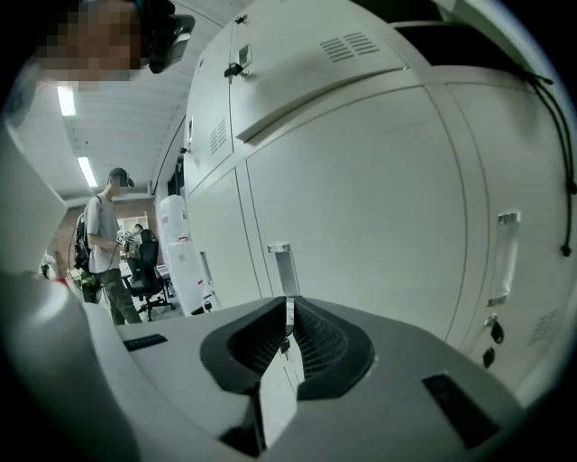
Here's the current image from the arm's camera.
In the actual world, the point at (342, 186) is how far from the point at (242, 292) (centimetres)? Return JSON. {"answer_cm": 27.2}
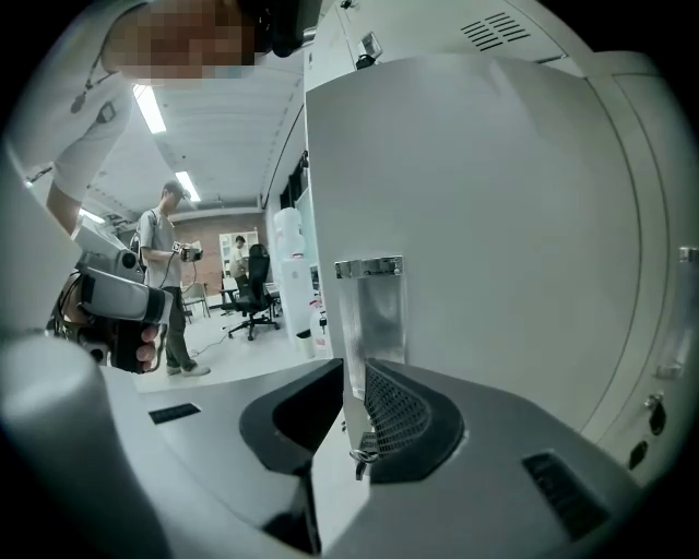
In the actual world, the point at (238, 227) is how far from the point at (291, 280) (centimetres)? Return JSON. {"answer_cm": 370.6}
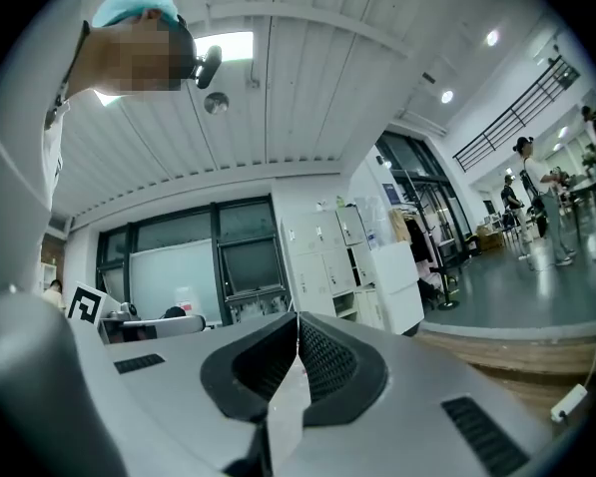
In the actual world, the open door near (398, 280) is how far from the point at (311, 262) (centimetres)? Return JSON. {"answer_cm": 98.5}
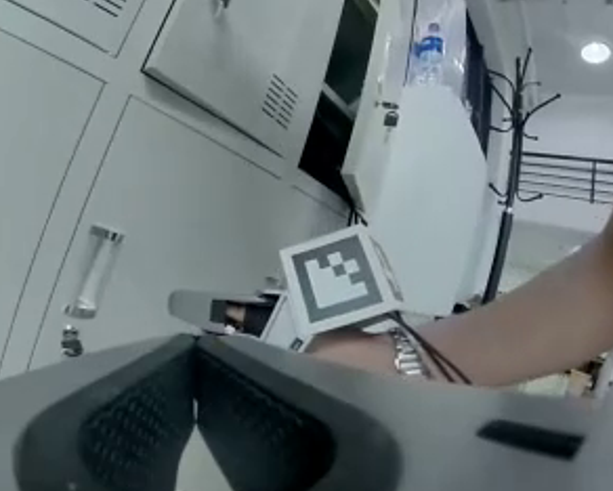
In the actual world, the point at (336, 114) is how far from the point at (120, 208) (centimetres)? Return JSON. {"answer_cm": 50.4}
